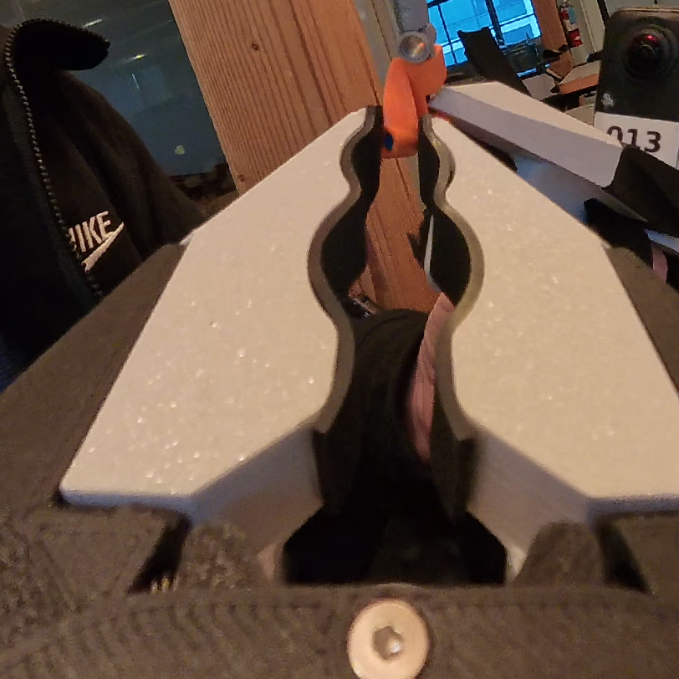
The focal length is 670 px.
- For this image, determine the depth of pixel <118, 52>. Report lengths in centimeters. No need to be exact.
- 263 cm
